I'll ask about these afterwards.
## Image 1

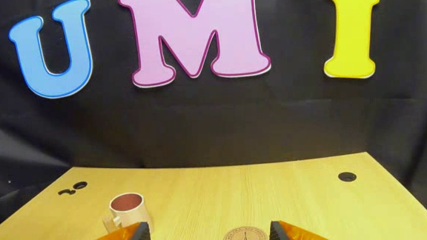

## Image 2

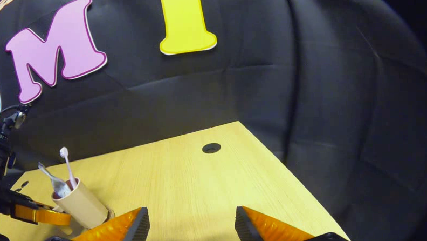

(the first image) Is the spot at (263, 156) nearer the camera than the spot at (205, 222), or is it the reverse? The spot at (205, 222).
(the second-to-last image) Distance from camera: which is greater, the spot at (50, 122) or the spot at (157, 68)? The spot at (50, 122).
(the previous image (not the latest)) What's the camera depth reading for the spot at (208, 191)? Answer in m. 0.605 m.
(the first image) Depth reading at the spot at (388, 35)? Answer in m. 0.507 m.
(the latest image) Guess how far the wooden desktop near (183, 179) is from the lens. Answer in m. 0.353 m.
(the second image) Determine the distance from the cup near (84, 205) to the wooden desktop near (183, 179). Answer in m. 0.217 m.
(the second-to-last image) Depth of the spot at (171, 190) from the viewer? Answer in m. 0.631 m.
